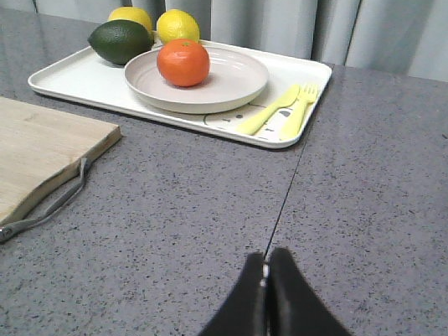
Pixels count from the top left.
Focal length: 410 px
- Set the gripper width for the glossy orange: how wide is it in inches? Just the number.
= 2.8
